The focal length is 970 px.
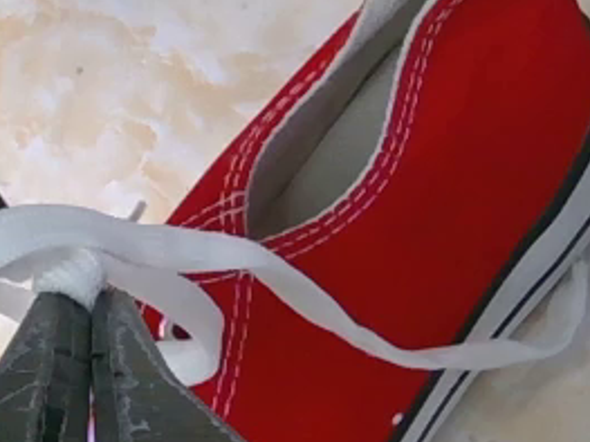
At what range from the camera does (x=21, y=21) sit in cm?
32.8

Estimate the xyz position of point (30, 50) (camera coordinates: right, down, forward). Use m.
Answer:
(-0.091, -0.058, 0.322)

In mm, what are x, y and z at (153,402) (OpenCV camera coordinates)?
(-14, 18, 98)

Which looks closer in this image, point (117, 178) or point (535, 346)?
point (535, 346)

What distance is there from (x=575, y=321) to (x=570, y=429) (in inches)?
0.95

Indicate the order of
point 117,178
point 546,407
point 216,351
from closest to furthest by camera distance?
point 216,351 < point 546,407 < point 117,178

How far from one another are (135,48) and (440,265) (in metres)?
0.14

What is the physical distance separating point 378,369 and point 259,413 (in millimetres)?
26

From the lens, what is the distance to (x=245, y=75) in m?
0.29

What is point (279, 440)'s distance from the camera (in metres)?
0.20

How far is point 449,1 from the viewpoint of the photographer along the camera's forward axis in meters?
0.20

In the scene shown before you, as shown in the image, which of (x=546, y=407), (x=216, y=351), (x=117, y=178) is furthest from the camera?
(x=117, y=178)

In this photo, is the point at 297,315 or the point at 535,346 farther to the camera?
the point at 535,346

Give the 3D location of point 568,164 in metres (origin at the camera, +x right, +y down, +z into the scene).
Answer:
(0.056, -0.012, 0.217)

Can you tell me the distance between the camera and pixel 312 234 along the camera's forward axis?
19.8 cm

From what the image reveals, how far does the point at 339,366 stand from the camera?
203 mm

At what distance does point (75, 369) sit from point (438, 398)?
0.13 metres

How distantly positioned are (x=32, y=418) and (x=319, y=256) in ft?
0.36

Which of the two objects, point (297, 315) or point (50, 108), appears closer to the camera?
point (297, 315)

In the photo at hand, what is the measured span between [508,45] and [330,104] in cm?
3.7

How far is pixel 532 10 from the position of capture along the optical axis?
0.21 meters

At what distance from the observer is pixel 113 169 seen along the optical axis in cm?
29.5

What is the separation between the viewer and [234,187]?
7.99 inches
